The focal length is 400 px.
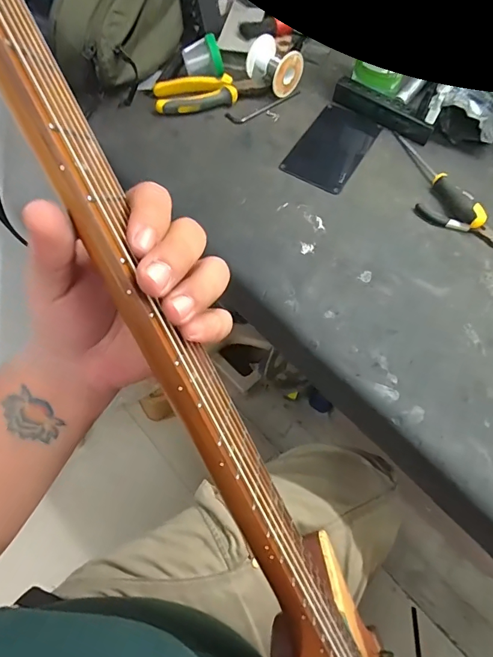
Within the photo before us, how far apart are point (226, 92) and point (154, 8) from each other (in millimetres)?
139

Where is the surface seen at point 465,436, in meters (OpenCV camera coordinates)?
(0.194, 0.096, 0.359)

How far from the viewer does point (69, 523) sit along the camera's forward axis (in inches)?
43.74

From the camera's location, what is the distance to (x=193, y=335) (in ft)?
0.706

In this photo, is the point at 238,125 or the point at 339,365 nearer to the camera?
the point at 339,365

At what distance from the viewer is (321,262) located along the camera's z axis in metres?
0.436

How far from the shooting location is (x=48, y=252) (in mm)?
184

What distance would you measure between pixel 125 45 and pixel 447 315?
1.607 ft

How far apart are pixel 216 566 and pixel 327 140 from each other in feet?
1.776

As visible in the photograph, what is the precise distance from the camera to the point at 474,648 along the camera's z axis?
3.077 feet

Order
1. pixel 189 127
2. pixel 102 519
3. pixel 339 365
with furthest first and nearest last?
pixel 102 519, pixel 189 127, pixel 339 365

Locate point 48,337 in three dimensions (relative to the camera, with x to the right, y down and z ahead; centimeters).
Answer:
(-11.7, 0.5, 23.9)

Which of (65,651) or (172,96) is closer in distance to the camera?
(65,651)

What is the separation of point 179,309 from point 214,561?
32.4 centimetres

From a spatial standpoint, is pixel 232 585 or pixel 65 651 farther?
pixel 232 585

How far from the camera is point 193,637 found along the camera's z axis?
1.185ft

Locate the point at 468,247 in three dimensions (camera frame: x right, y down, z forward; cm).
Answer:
(24.7, -9.1, 45.0)

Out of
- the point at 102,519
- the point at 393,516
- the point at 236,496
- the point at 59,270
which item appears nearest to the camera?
the point at 59,270

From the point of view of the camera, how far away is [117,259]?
7.40 inches

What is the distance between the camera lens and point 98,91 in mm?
510

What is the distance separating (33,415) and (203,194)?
12.02 inches

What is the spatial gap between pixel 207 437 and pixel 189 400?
0.075 ft

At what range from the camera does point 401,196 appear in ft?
1.573
